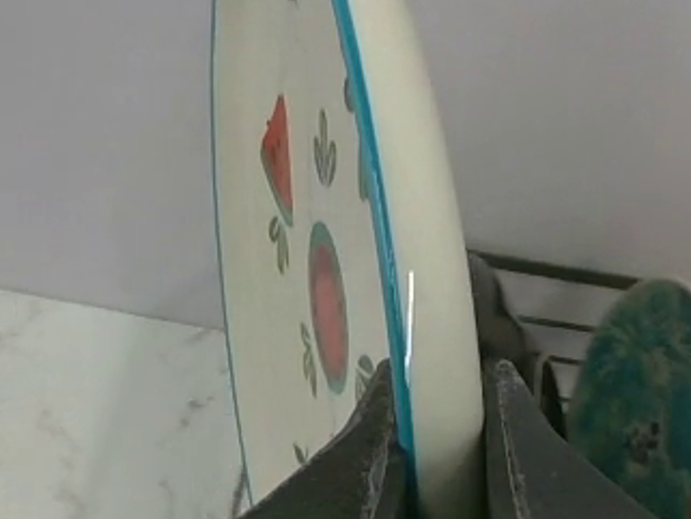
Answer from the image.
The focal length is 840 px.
Query: Please identify which of the surface at (108, 332) and the surface at (629, 362) is nearest the camera.
(1) the surface at (629, 362) (2) the surface at (108, 332)
Result: 1
Query: depth of the surface at (289, 356)
(1) 24 centimeters (2) 37 centimeters (3) 10 centimeters (4) 16 centimeters
Result: 1
Query: how far is the surface at (108, 332) from the surface at (629, 362) in real life
(1) 43 centimeters (2) 21 centimeters (3) 30 centimeters (4) 63 centimeters
Result: 3
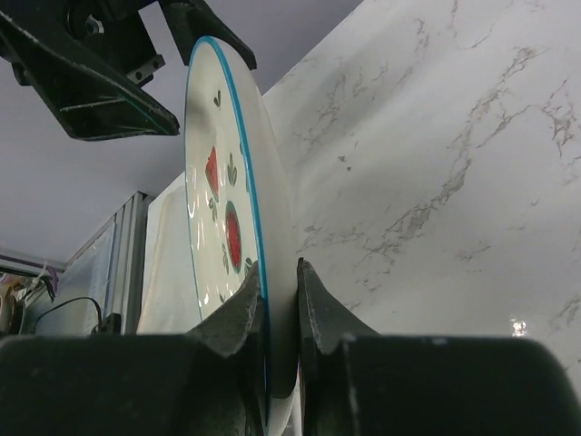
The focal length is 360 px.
Query: Please identify which of the surface at (227, 233) and the surface at (459, 69) is nearest the camera.
(1) the surface at (227, 233) (2) the surface at (459, 69)
Result: 1
Query: depth of the surface at (23, 36)
(1) 32 centimeters (2) 20 centimeters
Result: 2
Query: how far is the surface at (23, 36) from the surface at (279, 413) in real life
(1) 23 centimeters (2) 47 centimeters
Result: 1
